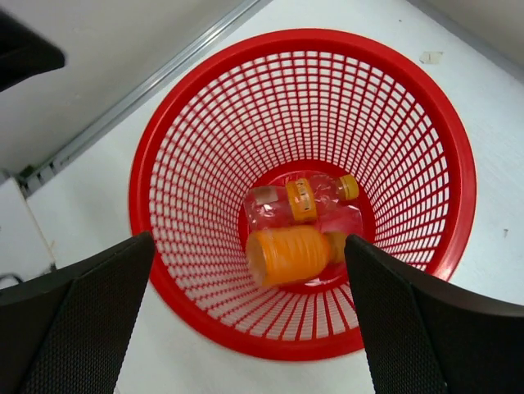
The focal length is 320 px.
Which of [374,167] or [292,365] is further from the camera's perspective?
[292,365]

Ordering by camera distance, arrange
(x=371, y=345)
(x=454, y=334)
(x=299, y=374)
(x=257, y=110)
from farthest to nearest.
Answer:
(x=299, y=374), (x=257, y=110), (x=371, y=345), (x=454, y=334)

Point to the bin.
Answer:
(206, 164)

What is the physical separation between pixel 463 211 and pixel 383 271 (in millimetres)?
147

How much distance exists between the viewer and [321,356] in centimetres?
19.7

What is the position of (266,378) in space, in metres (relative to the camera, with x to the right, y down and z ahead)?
(0.005, 0.225, 0.406)

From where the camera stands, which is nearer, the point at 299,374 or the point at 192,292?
the point at 192,292

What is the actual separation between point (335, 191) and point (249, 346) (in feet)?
0.828

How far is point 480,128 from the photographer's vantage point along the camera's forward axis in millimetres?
430

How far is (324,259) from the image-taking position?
36.1cm

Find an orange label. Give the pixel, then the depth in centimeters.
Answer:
(298,199), 39.4 centimeters

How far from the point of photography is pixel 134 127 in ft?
1.772

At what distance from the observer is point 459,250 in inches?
8.15

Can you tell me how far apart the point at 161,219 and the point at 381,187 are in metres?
0.240

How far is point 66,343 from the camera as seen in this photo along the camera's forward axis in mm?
84

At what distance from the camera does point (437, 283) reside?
0.289 ft

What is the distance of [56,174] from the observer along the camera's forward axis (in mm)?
551

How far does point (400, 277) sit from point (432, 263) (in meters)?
0.146

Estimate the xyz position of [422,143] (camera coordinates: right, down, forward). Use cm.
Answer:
(14.3, -5.2, 28.6)
